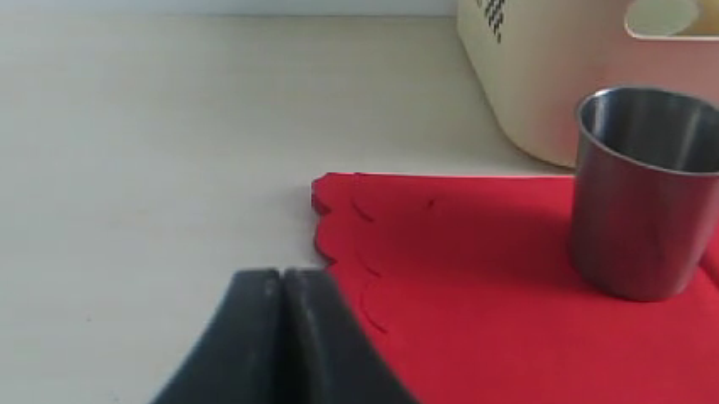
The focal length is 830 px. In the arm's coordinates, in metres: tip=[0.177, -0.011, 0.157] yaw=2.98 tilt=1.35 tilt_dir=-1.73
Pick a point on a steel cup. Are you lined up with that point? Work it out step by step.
Steel cup: at (657, 188)
Spot straight below the gripper: below the picture
Error right in the picture: about 0.152 m
Error up in the picture: about 0.188 m
Picture right, in the arm's axes = (cos(yaw), sin(yaw)) = (cos(2.98), sin(2.98)) = (-0.987, 0.161)
Picture up, in the arm's axes = (-sin(yaw), cos(yaw)) = (-0.161, -0.987)
Move = error right * picture right + error up * picture up = 0.152 * (-0.987, 0.161) + 0.188 * (-0.161, -0.987) = (-0.180, -0.161) m
Target = tip + move = (0.177, -0.011) + (-0.180, -0.161) = (-0.003, -0.172) m
Length of the move = sqrt((-0.180)^2 + (-0.161)^2) = 0.241 m
Lined up (within 0.02 m)? 0.241 >= 0.02, so no
